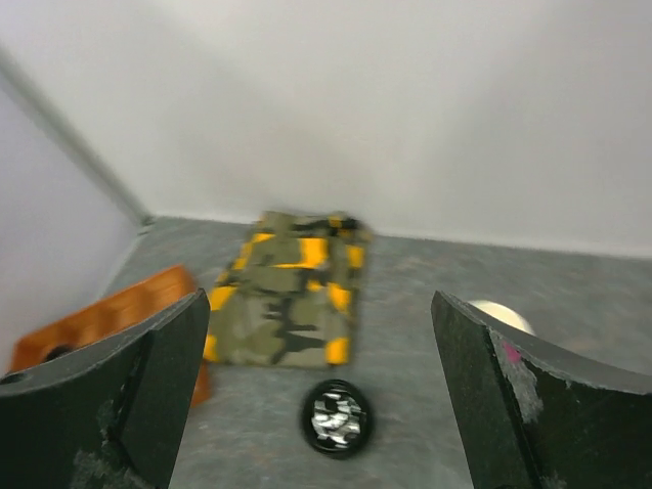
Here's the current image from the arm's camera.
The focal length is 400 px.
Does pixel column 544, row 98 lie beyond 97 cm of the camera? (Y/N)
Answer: N
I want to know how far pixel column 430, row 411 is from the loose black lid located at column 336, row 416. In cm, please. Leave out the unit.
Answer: 12.4
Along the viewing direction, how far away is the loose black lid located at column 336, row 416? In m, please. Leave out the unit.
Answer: 0.511
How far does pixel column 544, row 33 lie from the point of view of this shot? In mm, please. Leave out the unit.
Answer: 400
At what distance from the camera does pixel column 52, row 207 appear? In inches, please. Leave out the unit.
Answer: 31.3
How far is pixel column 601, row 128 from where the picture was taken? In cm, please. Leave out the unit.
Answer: 45.5
